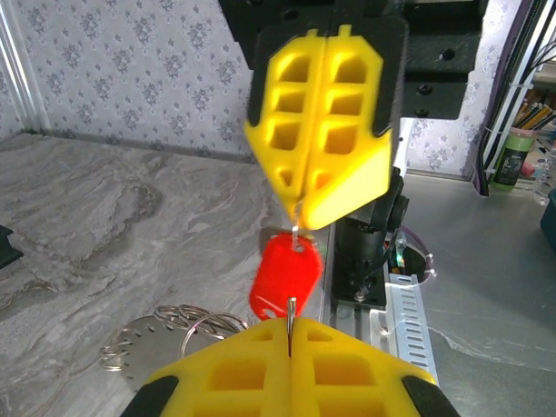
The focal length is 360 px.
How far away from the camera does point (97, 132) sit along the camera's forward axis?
870 millimetres

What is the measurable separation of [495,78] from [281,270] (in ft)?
2.322

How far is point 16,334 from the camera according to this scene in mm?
388

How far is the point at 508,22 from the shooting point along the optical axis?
595mm

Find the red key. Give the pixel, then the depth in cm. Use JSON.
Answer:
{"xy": [285, 277], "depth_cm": 11.8}

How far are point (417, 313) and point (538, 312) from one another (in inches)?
6.35

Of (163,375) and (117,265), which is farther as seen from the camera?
(117,265)

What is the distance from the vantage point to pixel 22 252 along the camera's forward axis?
493 millimetres

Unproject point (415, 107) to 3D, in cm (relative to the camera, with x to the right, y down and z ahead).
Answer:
(6.4, -4.7, 16.3)

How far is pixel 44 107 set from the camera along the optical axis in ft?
2.807

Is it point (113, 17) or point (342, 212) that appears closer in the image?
point (342, 212)

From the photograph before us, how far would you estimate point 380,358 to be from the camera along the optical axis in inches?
2.73

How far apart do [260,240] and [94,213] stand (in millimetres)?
272

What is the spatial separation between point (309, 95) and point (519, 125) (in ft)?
2.451

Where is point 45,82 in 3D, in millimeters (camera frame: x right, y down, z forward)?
(-534, -290, 818)

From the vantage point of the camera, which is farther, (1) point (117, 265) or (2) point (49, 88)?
(2) point (49, 88)

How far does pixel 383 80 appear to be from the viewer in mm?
112

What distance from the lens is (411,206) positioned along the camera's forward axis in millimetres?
650
